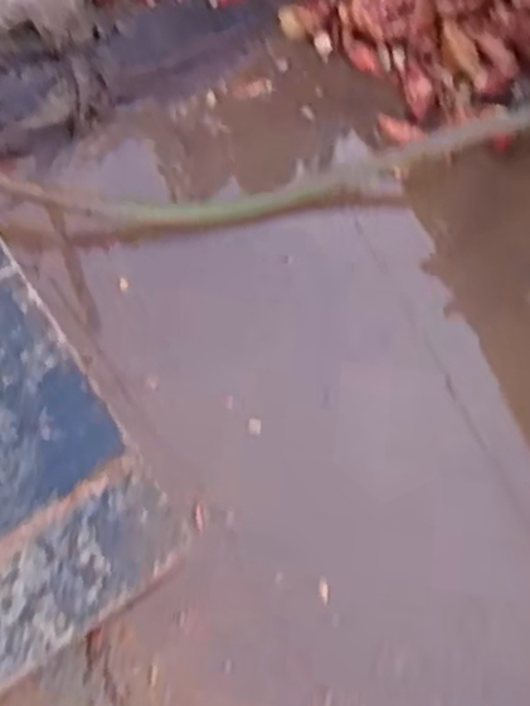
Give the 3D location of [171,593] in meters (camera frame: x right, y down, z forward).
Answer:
(-0.133, 0.327, 1.335)

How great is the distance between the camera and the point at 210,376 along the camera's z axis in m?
1.474

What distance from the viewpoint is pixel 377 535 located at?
4.633ft

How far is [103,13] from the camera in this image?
162.9 centimetres

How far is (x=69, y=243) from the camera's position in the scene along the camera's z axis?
1516 millimetres

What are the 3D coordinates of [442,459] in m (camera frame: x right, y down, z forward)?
(0.263, 0.155, 1.486)

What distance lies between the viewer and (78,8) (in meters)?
1.561

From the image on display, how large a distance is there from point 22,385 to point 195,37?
772 millimetres

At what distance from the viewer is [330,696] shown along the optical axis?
1326mm

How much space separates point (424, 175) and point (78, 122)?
2.029 feet

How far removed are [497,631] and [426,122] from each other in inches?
33.51

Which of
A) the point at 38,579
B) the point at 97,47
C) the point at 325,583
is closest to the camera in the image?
the point at 38,579

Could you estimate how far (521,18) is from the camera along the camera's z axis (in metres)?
1.706

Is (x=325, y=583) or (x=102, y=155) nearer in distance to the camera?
(x=325, y=583)

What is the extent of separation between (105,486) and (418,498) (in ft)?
1.581

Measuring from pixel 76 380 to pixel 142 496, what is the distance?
187 mm

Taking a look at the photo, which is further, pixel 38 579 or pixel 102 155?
pixel 102 155

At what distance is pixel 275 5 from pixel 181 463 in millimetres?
860

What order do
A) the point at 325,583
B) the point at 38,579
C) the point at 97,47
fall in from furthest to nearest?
the point at 97,47 > the point at 325,583 > the point at 38,579

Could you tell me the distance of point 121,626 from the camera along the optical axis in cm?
130.0

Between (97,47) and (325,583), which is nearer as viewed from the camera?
(325,583)

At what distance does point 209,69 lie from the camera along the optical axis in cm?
160.3

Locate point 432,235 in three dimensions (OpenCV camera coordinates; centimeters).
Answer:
(29.6, -21.4, 168.7)
